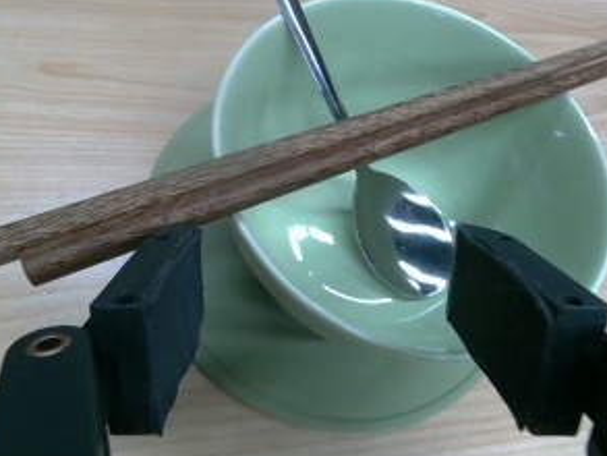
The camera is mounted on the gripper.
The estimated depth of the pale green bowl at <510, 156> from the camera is 16.8 cm.
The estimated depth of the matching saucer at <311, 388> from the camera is 15.9 cm.
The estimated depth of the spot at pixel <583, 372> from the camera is 7.1 cm.
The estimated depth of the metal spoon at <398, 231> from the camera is 15.8 cm.
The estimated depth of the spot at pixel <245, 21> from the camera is 23.3 cm.
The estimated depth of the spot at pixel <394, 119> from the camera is 13.5 cm.
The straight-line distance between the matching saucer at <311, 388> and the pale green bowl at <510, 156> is 11.1 cm.
